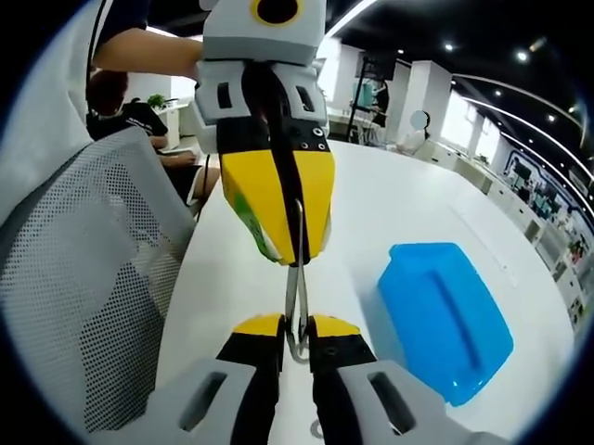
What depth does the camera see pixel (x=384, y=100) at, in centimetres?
196 cm.
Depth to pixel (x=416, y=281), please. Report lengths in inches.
8 in.
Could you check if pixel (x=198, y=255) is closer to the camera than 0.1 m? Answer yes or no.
No.
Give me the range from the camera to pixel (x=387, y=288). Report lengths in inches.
7 in.
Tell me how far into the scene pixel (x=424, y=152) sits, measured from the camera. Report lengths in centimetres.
305 cm.
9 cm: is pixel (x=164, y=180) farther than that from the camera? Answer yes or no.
Yes.
